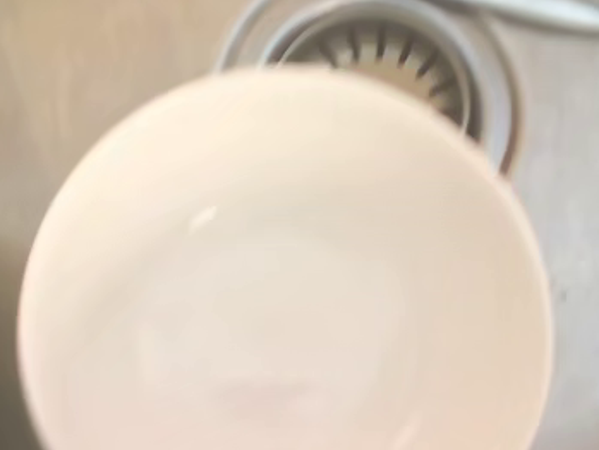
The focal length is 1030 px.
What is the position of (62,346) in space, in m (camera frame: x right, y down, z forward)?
(-0.069, 0.035, 0.298)

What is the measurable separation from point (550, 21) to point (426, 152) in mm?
134

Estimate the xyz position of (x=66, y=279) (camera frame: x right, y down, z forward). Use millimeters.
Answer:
(-68, 16, 299)

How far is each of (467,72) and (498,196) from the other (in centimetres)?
11.6

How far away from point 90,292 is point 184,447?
5.6 cm

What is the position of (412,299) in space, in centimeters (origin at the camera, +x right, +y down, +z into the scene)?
(3.5, 2.3, 32.2)

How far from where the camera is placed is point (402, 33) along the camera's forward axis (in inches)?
16.00

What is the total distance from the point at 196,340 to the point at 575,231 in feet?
0.544

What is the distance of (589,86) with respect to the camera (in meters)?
0.411

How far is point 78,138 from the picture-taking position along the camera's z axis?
0.392 meters

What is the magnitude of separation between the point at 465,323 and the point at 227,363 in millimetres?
76

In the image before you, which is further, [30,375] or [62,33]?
[62,33]

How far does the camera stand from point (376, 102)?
0.304 meters

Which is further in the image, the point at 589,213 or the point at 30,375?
the point at 589,213

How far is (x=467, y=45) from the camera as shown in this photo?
16.05 inches

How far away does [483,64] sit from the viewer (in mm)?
408

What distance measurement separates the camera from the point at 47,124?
392 millimetres

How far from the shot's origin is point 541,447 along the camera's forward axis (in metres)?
0.399

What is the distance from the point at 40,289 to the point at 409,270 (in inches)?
4.42

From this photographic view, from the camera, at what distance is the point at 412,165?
12.22 inches
